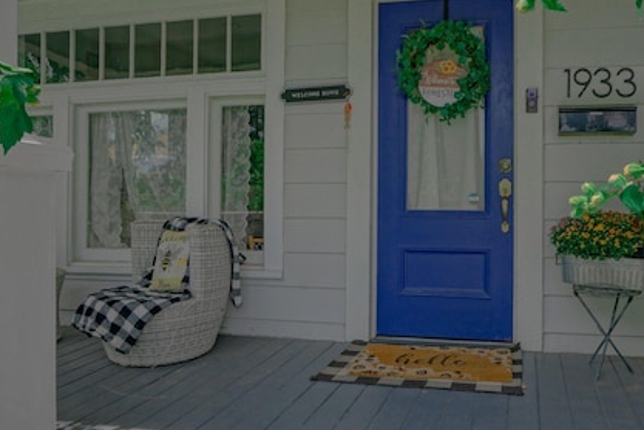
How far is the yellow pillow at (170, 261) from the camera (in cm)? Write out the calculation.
Opposite edges: (176, 230), (166, 292)
Real size ≈ 36.7 cm
Apparent size = √((176 - 166)² + (292 - 230)²) = 63 px
Focal length ≈ 560 px
Depth = focal length × real size / apparent size = 560 × 36.7 / 63 = 326.2 cm
